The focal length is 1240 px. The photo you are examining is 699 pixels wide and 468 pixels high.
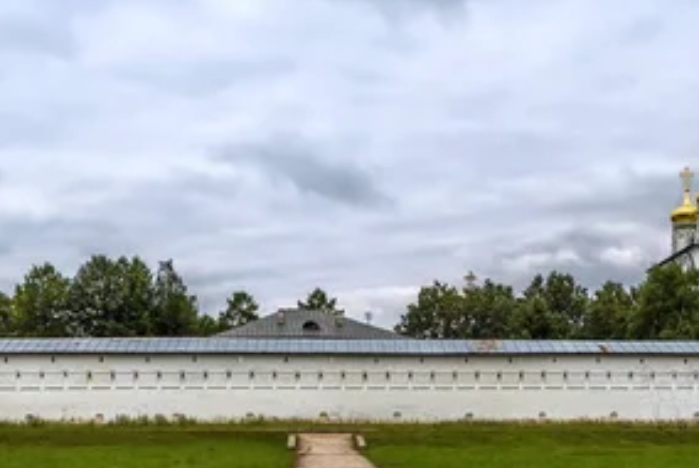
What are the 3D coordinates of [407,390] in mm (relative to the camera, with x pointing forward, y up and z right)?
(39179, -4869, 1835)

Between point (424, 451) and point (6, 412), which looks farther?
point (6, 412)

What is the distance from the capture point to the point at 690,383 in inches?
1561

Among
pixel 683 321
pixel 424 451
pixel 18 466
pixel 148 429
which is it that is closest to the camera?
pixel 18 466

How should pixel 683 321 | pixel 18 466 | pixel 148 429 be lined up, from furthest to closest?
1. pixel 683 321
2. pixel 148 429
3. pixel 18 466

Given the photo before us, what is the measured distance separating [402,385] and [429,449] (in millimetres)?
11403

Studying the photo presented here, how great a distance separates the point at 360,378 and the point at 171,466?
17.1 meters

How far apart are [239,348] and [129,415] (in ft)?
12.5

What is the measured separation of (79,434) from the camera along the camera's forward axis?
3254cm

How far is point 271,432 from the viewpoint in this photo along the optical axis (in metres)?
34.1

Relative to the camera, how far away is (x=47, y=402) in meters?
38.3

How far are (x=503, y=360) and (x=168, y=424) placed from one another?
10.5 metres

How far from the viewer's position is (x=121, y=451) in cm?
2756

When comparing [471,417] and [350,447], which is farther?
[471,417]

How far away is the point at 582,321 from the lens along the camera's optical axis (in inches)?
2585

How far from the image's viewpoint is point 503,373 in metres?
39.3

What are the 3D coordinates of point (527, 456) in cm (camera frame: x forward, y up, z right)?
(2490, -443, 357)

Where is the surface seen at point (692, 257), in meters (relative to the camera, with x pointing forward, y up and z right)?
(65.41, -1.27, 18.33)

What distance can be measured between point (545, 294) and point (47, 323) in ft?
90.9

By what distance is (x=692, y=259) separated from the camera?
6529cm

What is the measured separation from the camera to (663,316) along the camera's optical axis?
51.5m

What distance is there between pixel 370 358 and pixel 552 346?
586 cm

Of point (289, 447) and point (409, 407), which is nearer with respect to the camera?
point (289, 447)
